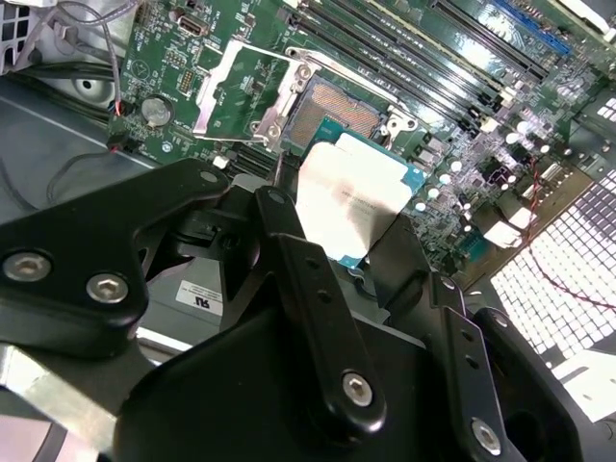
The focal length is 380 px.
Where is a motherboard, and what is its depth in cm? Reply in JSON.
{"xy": [474, 90], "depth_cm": 25.1}
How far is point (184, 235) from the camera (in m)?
0.10
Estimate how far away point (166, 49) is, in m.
0.25
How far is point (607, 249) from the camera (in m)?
0.23
